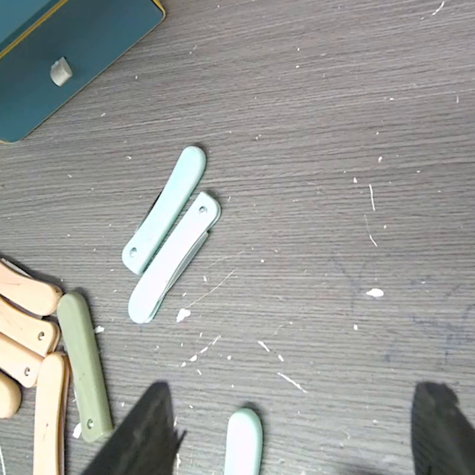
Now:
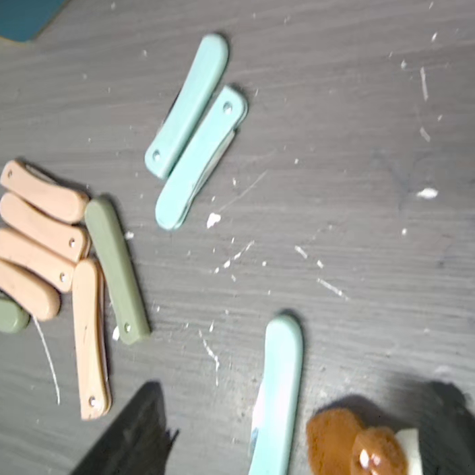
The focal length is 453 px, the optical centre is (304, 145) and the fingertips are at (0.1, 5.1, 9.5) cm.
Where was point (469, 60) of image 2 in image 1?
[408, 180]
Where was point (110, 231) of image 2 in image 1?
[81, 324]
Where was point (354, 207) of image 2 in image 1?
[312, 304]
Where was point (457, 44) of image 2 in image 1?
[398, 166]
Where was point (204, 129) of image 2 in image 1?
[180, 228]
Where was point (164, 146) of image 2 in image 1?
[141, 244]
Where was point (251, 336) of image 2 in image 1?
[213, 431]
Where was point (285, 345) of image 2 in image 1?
[247, 435]
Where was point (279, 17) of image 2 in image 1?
[252, 134]
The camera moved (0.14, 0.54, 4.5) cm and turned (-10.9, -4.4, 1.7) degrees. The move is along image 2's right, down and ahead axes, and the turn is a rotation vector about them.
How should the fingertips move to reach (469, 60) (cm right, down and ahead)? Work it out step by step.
Same point in image 1: (408, 180)
Lens distortion: small, but non-square pixels can throw off triangulation
Depth ≈ 24.0 cm
Right of the camera ≈ 8.8 cm
Down from the camera ≈ -4.2 cm
Offset = (right, down, depth) − fingertips = (8.8, -4.2, 24.0) − (0.1, 5.1, 9.5) = (8.7, -9.3, 14.5) cm
Would closing now pinch that exact spot? no
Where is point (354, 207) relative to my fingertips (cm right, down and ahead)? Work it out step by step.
Same point in image 1: (312, 304)
Lens distortion: small
Corrected for the turn = (312, 304) rotated by (10.9, 4.4, -1.7) degrees = (349, 212)
Parallax in x = 349 − 354 = -5 px, too small to triangulate
Depth ≈ 25.7 cm
Right of the camera ≈ 2.8 cm
Down from the camera ≈ 3.3 cm
Offset = (right, down, depth) − fingertips = (2.8, 3.3, 25.7) − (0.1, 5.1, 9.5) = (2.7, -1.8, 16.2) cm
Would closing now pinch that exact spot? no
